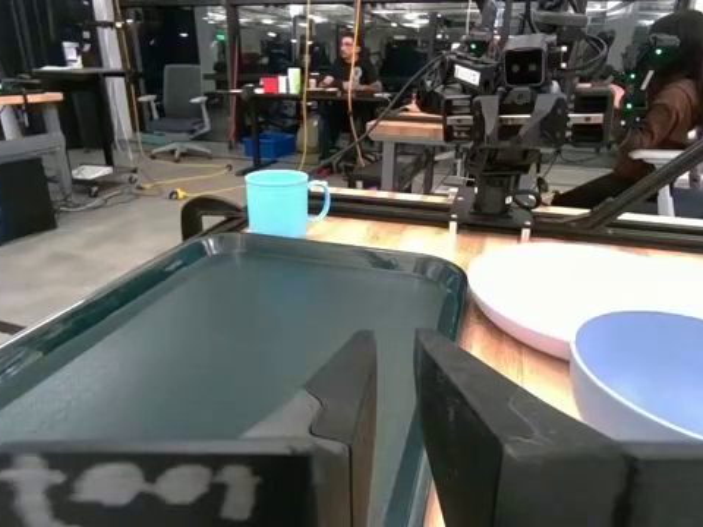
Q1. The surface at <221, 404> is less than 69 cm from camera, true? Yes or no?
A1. Yes.

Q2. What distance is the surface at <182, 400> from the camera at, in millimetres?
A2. 354 mm.

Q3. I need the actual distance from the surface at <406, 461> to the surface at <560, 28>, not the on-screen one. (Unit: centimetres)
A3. 53.2 cm.

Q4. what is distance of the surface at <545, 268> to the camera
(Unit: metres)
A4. 0.601 m.

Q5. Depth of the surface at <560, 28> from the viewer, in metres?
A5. 0.564 m.

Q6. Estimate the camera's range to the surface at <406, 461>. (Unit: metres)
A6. 0.297 m.

